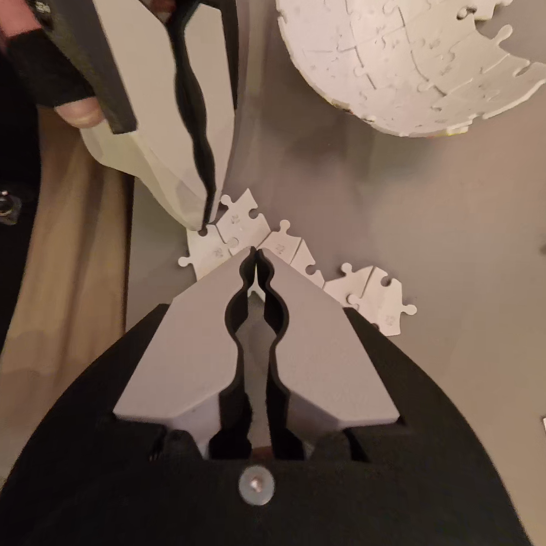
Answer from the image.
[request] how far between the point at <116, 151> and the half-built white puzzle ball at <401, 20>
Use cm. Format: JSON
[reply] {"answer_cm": 16.8}
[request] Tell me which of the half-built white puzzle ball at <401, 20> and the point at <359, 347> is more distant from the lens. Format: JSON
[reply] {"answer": "half-built white puzzle ball at <401, 20>"}
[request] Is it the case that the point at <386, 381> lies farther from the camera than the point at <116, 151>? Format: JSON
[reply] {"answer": false}
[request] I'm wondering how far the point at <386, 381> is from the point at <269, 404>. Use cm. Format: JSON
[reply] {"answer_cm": 2.9}
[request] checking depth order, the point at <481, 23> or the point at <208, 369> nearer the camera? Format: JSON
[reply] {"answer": "point at <208, 369>"}
